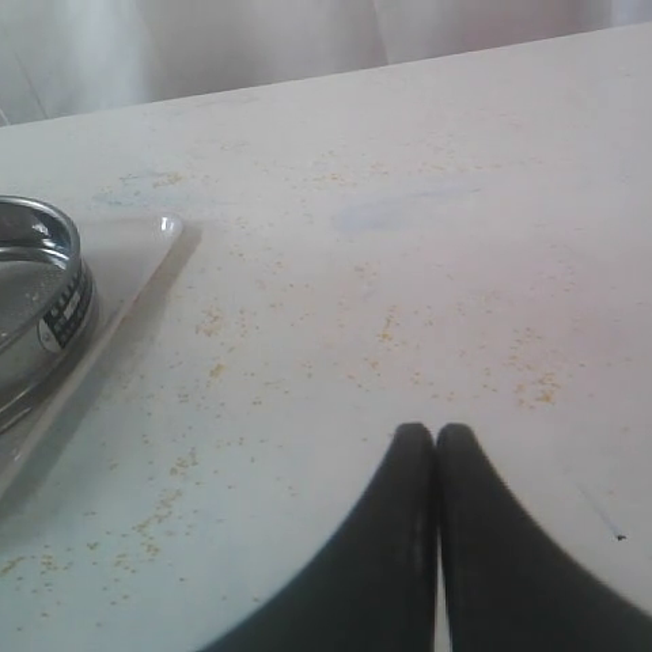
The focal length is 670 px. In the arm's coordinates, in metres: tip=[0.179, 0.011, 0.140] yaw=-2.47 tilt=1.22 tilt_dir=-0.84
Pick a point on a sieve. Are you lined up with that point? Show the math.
Sieve: at (41, 251)
Spot straight below the gripper: below the picture
Offset right in the picture ~ -0.271 m
Offset up in the picture ~ 0.294 m
Picture right, in the arm's axes = (cos(yaw), sin(yaw)) = (cos(-2.47), sin(-2.47)) = (-0.783, -0.622)
Picture up, in the arm's axes = (-sin(yaw), cos(yaw)) = (0.622, -0.783)
Move = offset right * picture right + offset up * picture up = -0.271 * (-0.783, -0.622) + 0.294 * (0.622, -0.783) = (0.395, -0.062) m
Goal = tip + move = (0.179, 0.011) + (0.395, -0.062) = (0.574, -0.051) m
Length of the move = sqrt(0.395**2 + (-0.062)**2) = 0.400 m
Lined up (within 0.02 m)? 0.400 >= 0.02, so no
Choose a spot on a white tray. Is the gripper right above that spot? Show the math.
White tray: at (122, 251)
Spot straight below the gripper: below the picture
Offset right in the picture ~ -0.229 m
Offset up in the picture ~ 0.310 m
Picture right, in the arm's axes = (cos(yaw), sin(yaw)) = (cos(-2.47), sin(-2.47)) = (-0.783, -0.622)
Picture up, in the arm's axes = (-sin(yaw), cos(yaw)) = (0.622, -0.783)
Move = offset right * picture right + offset up * picture up = -0.229 * (-0.783, -0.622) + 0.310 * (0.622, -0.783) = (0.372, -0.100) m
Goal = tip + move = (0.179, 0.011) + (0.372, -0.100) = (0.551, -0.089) m
Length of the move = sqrt(0.372**2 + (-0.100)**2) = 0.385 m
Lined up (within 0.02 m)? 0.385 >= 0.02, so no
